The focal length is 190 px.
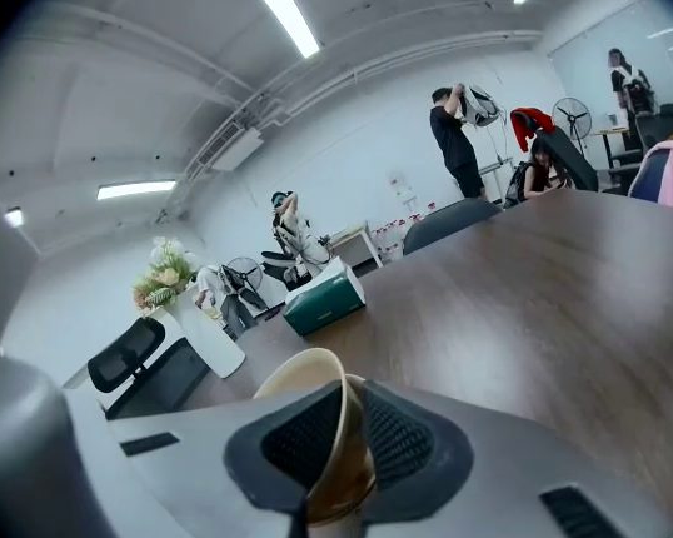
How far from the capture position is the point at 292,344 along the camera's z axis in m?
0.382

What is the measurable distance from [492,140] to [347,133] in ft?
7.479

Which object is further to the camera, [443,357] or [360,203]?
[360,203]

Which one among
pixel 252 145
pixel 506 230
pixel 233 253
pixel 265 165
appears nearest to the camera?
pixel 506 230

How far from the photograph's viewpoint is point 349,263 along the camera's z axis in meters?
3.358

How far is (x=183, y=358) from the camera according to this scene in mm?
641

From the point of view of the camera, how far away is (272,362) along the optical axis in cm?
35.8

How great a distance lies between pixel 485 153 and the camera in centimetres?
220.1

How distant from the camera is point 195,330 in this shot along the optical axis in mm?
397

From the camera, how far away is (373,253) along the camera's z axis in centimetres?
236.9

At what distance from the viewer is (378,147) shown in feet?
8.638

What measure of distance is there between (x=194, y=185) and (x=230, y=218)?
1174 mm

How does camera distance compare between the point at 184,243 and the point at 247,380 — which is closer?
the point at 247,380

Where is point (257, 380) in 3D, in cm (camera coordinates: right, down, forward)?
(-15.8, 21.2, 32.0)

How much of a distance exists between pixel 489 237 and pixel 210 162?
11.705 feet

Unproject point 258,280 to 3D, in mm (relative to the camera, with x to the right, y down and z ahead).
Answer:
(-1598, 226, 3761)

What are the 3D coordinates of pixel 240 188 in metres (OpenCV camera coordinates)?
(-1.817, -1.540, 3.339)

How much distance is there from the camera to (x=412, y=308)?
10.51 inches

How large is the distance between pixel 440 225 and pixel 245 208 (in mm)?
3648

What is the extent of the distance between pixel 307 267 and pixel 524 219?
2150mm

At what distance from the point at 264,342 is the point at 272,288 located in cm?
353.1

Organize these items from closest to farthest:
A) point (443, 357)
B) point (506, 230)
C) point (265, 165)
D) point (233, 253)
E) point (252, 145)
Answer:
point (443, 357) < point (506, 230) < point (252, 145) < point (265, 165) < point (233, 253)
